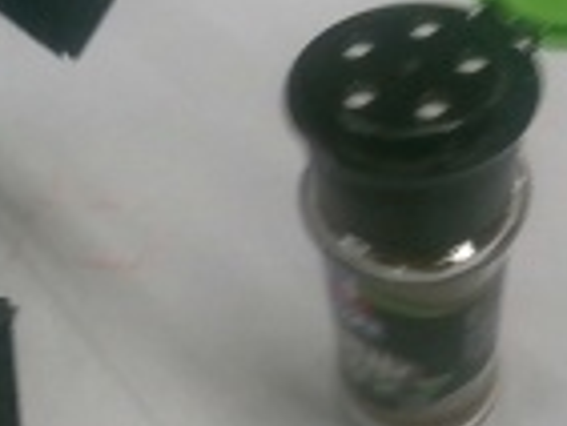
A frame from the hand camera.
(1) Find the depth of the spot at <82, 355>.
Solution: 24.1 cm.
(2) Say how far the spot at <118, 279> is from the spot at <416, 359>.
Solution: 10.9 cm.
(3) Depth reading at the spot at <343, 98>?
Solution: 14.1 cm.
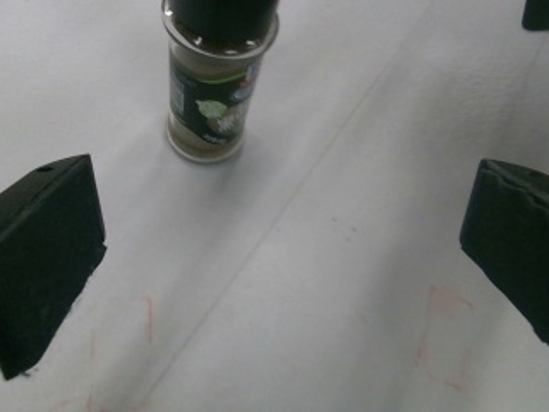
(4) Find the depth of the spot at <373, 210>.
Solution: 20.5 cm.
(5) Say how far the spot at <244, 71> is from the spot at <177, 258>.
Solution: 8.7 cm.
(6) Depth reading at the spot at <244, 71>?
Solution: 13.7 cm.
